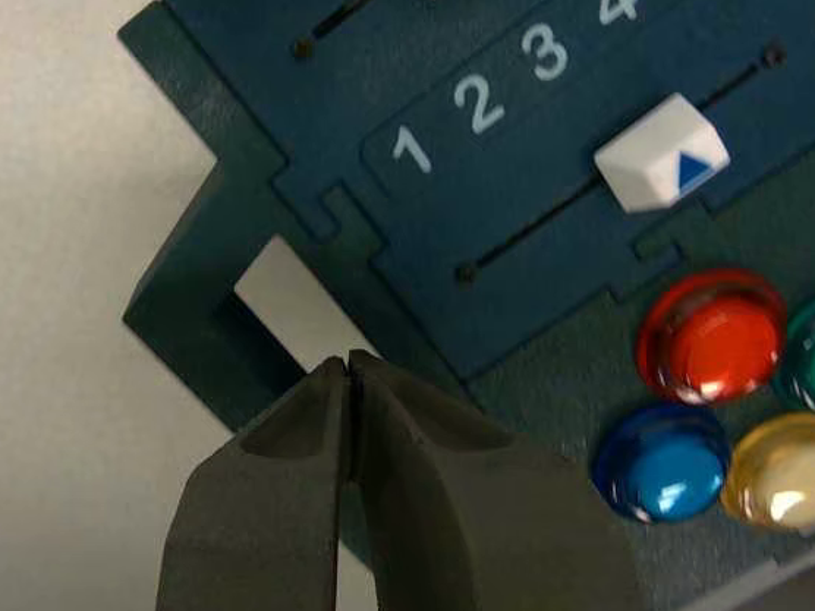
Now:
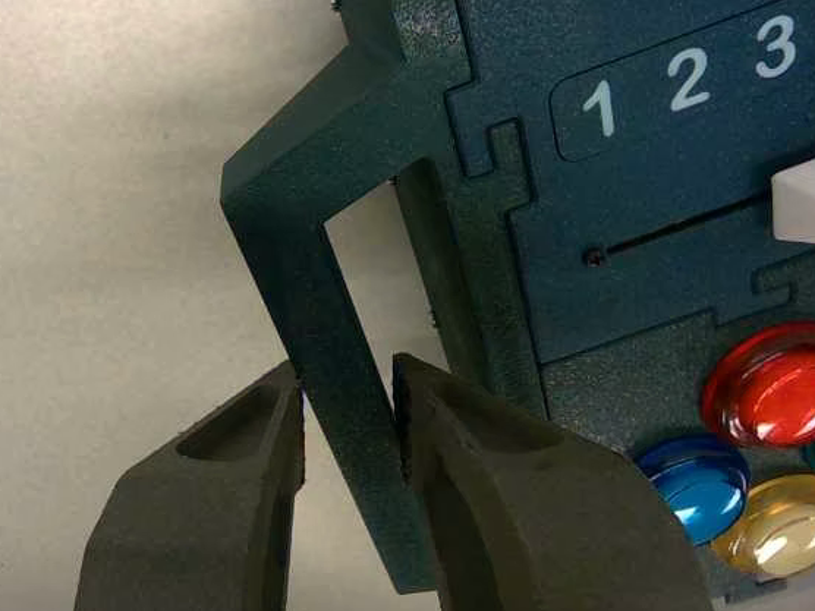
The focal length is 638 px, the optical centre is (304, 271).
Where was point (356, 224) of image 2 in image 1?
hidden
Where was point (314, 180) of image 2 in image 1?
moved
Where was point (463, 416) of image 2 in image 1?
on the gripper
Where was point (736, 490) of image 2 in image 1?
moved
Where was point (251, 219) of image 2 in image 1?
moved
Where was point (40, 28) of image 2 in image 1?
out of view
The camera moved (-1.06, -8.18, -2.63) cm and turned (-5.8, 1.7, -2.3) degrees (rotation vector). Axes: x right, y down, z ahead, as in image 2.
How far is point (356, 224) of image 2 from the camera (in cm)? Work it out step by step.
In image 1: hidden, so can't triangulate
Depth by eye ≈ 21.8 cm
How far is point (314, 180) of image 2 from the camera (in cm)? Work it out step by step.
In image 1: it moved, so can't triangulate
Depth by eye ≈ 11.2 cm
